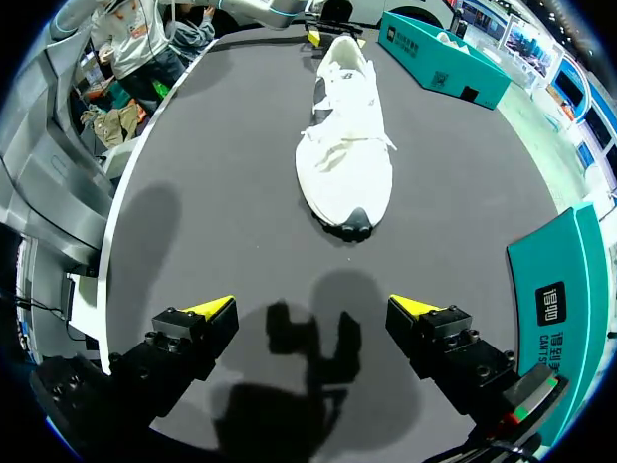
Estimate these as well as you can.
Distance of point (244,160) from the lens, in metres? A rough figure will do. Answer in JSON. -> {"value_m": 0.27}
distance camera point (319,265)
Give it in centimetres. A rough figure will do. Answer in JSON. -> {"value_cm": 22}
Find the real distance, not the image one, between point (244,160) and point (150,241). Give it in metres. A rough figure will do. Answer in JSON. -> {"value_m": 0.17}
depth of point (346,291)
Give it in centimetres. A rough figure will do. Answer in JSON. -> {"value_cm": 21}
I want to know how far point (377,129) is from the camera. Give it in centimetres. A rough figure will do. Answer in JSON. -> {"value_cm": 20}
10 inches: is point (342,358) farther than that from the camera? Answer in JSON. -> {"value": false}
